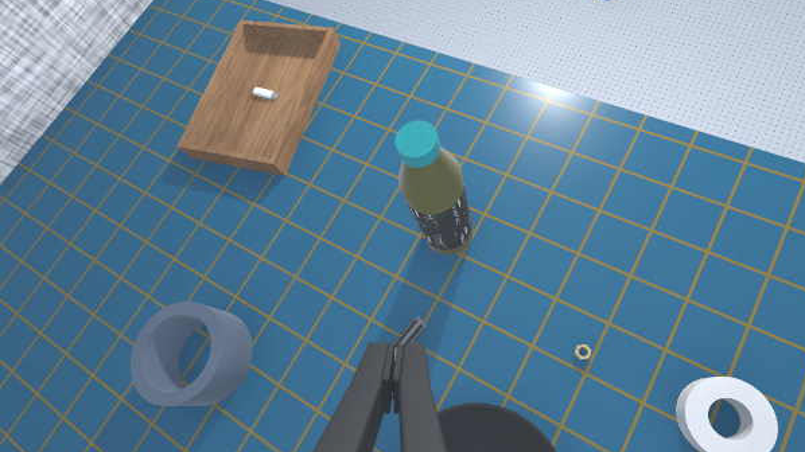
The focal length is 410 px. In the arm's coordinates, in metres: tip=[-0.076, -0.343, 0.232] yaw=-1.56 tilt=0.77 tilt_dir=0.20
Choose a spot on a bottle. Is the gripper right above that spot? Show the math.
Bottle: at (434, 189)
Where the gripper would land if lowered vertically: (475, 388)
Error right in the image ≈ -0.019 m
Error up in the image ≈ 0.143 m
Image right, in the arm's axes = (cos(yaw), sin(yaw)) = (cos(-1.56), sin(-1.56)) = (0.011, -1.000)
Image up, in the arm's axes = (-sin(yaw), cos(yaw)) = (1.000, 0.011)
Move = error right × image right + error up × image up = -0.019 × (0.011, -1.000) + 0.143 × (1.000, 0.011) = (0.143, 0.021) m
Target = tip + move = (-0.076, -0.343) + (0.143, 0.021) = (0.067, -0.322) m
Length of the move = √(0.143² + 0.021²) = 0.145 m
Lined up (within 0.02 m)? 0.145 ≥ 0.02, so no
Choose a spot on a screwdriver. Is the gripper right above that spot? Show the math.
Screwdriver: at (411, 332)
Where the gripper would land if lowered vertically: (475, 388)
Error right in the image ≈ -0.061 m
Error up in the image ≈ 0.052 m
Image right, in the arm's axes = (cos(yaw), sin(yaw)) = (cos(-1.56), sin(-1.56)) = (0.011, -1.000)
Image up, in the arm's axes = (-sin(yaw), cos(yaw)) = (1.000, 0.011)
Move = error right × image right + error up × image up = -0.061 × (0.011, -1.000) + 0.052 × (1.000, 0.011) = (0.051, 0.062) m
Target = tip + move = (-0.076, -0.343) + (0.051, 0.062) = (-0.025, -0.281) m
Length of the move = √(0.051² + 0.062²) = 0.080 m
Lined up (within 0.02 m)? 0.080 ≥ 0.02, so no
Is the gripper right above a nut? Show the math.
Nut: at (586, 347)
Where the gripper would land if lowered vertically: (475, 388)
Error right in the image ≈ 0.101 m
Error up in the image ≈ 0.037 m
Image right, in the arm's axes = (cos(yaw), sin(yaw)) = (cos(-1.56), sin(-1.56)) = (0.011, -1.000)
Image up, in the arm's axes = (-sin(yaw), cos(yaw)) = (1.000, 0.011)
Move = error right × image right + error up × image up = 0.101 × (0.011, -1.000) + 0.037 × (1.000, 0.011) = (0.038, -0.101) m
Target = tip + move = (-0.076, -0.343) + (0.038, -0.101) = (-0.038, -0.444) m
Length of the move = √(0.038² + (-0.101)²) = 0.108 m
Lined up (within 0.02 m)? 0.108 ≥ 0.02, so no
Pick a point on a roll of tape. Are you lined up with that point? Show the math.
Roll of tape: at (749, 410)
Where the gripper would land if lowered vertically: (475, 388)
Error right in the image ≈ 0.218 m
Error up in the image ≈ -0.015 m
Image right, in the arm's axes = (cos(yaw), sin(yaw)) = (cos(-1.56), sin(-1.56)) = (0.011, -1.000)
Image up, in the arm's axes = (-sin(yaw), cos(yaw)) = (1.000, 0.011)
Move = error right × image right + error up × image up = 0.218 × (0.011, -1.000) + (-0.015) × (1.000, 0.011) = (-0.013, -0.218) m
Target = tip + move = (-0.076, -0.343) + (-0.013, -0.218) = (-0.089, -0.561) m
Length of the move = √((-0.013)² + (-0.218)²) = 0.218 m
Lined up (within 0.02 m)? 0.218 ≥ 0.02, so no
